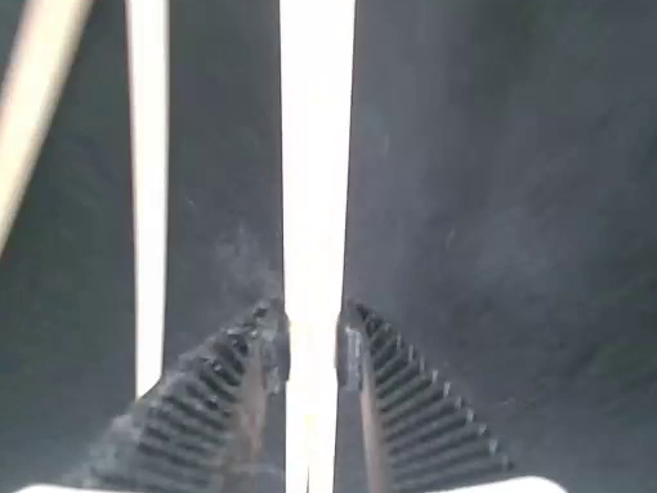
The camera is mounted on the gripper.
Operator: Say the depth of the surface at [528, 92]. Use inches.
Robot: Depth: 6.9 in.
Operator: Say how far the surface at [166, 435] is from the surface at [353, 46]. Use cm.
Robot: The distance is about 12.1 cm.
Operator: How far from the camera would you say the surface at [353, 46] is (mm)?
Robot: I'd estimate 170 mm.
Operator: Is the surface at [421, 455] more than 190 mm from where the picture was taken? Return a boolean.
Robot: false
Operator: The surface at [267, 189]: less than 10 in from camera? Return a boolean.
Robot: true
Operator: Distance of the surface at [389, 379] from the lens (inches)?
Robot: That's 4.3 in.
